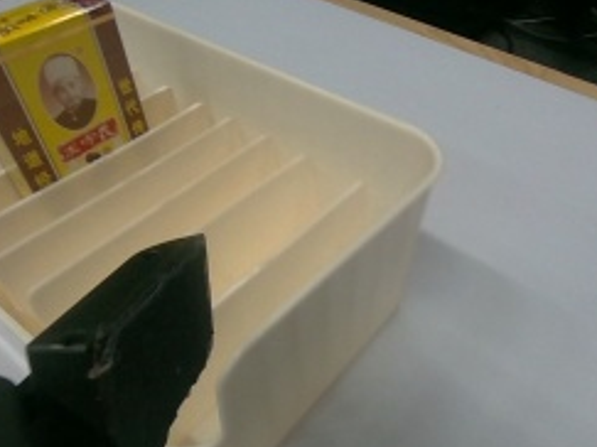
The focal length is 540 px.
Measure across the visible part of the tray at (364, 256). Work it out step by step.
Actual size ≈ 14.8 cm
Edges: (15, 321), (248, 62)
Size in the image = sqrt((248 - 15)^2 + (321 - 62)^2) = 348 px
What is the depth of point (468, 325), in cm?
26.0
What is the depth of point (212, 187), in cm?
23.7
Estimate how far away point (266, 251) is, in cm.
25.2
